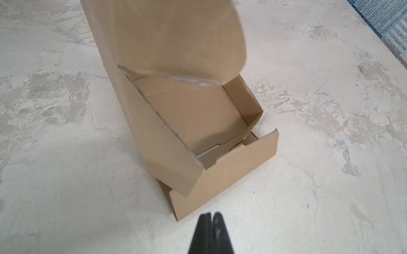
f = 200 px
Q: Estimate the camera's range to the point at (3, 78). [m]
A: About 0.275 m.
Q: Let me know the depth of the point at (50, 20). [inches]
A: About 12.9 in from the camera.
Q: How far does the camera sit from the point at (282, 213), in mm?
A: That's 267 mm.
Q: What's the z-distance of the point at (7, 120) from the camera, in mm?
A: Estimated at 254 mm.
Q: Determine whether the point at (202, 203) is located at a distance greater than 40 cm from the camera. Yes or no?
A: no
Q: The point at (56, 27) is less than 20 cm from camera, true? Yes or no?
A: no
